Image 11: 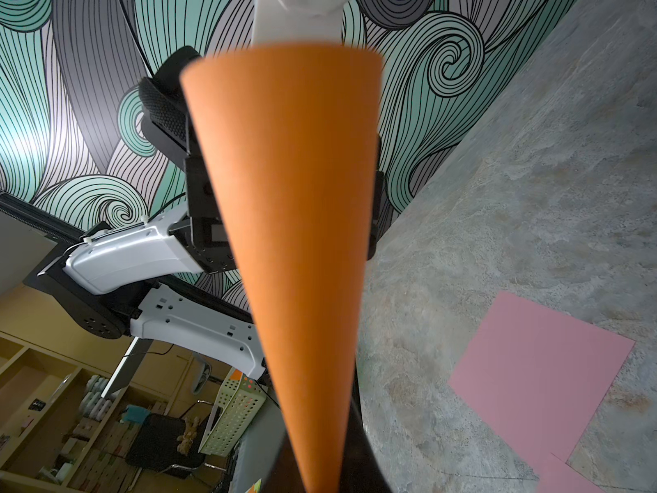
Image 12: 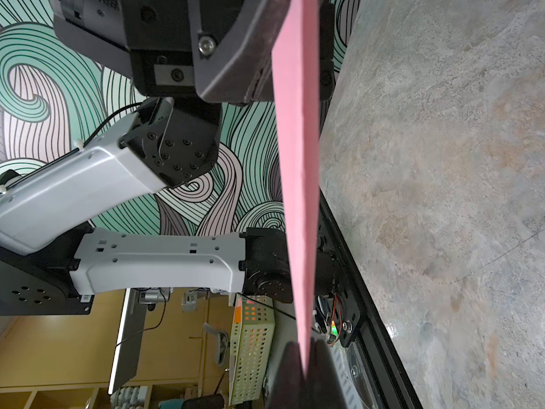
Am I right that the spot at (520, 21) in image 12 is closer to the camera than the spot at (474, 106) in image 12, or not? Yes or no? Yes.
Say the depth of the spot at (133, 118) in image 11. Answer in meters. Around 0.560 m.
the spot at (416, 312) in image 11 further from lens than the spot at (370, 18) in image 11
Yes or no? No.
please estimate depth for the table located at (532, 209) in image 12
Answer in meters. Around 0.182 m.
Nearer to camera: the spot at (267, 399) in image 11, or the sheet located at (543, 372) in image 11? The sheet located at (543, 372) in image 11.
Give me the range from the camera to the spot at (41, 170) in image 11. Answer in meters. Around 0.607 m.
